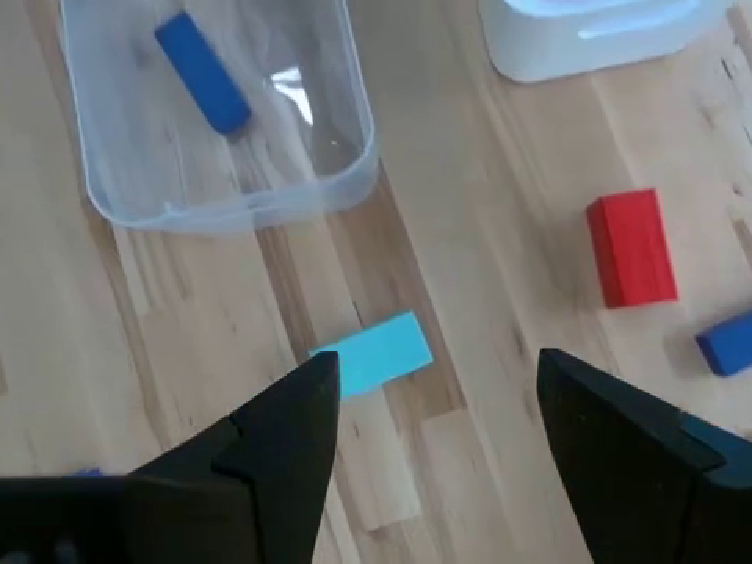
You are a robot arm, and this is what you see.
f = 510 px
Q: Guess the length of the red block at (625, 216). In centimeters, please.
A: From one end to the other, the red block at (625, 216) is roughly 5.8 cm.
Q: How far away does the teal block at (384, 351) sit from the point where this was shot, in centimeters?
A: From the lens, the teal block at (384, 351) is about 27.2 cm away.
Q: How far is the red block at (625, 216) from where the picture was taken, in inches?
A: The red block at (625, 216) is at a depth of 10.5 in.
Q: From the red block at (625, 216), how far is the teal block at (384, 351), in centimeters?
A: The teal block at (384, 351) lies at a distance from the red block at (625, 216) of about 14.6 cm.
